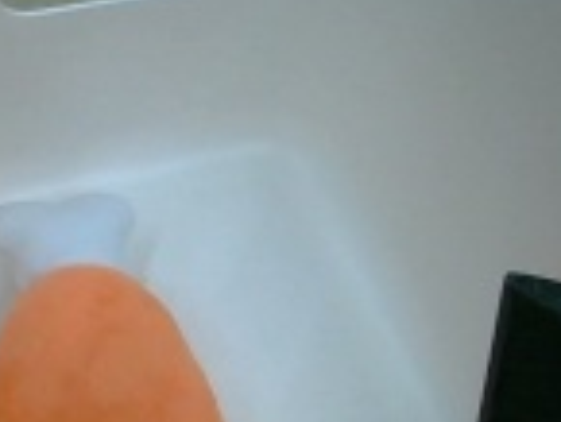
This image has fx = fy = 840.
deeper of the spot at x=442, y=361 and the spot at x=71, y=13: The spot at x=442, y=361.
extra depth of the spot at x=179, y=71 over the spot at x=539, y=118: 5.1 centimetres.
which nearer the spot at x=265, y=87 or the spot at x=431, y=32: The spot at x=431, y=32.
the spot at x=400, y=396 depth from viewpoint: 30.0 centimetres.
